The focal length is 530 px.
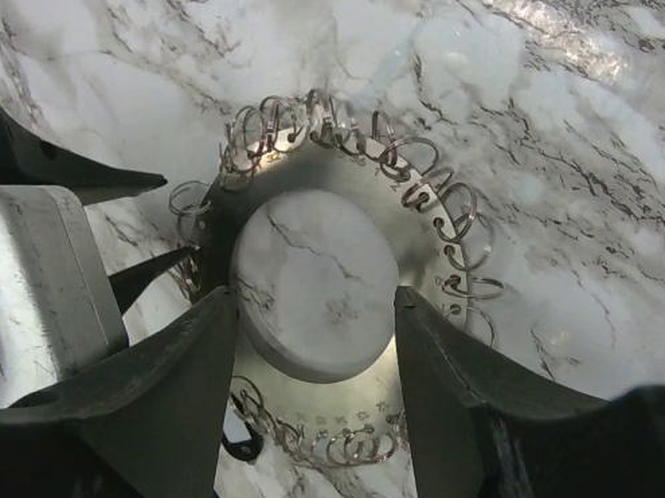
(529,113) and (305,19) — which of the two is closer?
(529,113)

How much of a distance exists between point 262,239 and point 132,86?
0.115 m

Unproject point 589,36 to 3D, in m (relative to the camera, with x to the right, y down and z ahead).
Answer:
(0.085, -0.070, 0.170)

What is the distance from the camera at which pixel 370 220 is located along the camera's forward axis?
221 millimetres

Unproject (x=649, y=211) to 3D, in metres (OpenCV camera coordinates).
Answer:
(0.104, -0.012, 0.170)

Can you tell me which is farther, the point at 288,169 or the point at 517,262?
the point at 288,169

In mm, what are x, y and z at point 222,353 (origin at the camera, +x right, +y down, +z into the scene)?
(-27, 26, 130)

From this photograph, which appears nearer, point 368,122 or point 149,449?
point 149,449

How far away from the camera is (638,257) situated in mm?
174

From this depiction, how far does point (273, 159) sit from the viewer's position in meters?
0.240

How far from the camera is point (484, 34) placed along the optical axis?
0.186 m

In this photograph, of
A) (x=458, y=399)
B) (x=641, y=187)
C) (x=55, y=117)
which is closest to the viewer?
(x=458, y=399)

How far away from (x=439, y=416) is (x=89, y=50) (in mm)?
294

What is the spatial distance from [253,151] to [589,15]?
147 mm

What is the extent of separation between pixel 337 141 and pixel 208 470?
144mm

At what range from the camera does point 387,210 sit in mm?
216

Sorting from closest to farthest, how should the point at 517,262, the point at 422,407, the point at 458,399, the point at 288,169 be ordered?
the point at 458,399 → the point at 422,407 → the point at 517,262 → the point at 288,169

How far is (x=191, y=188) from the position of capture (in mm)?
270

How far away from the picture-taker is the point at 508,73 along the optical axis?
18.4 cm

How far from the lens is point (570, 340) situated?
190 mm

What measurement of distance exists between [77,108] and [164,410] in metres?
0.273

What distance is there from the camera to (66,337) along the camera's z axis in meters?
0.097
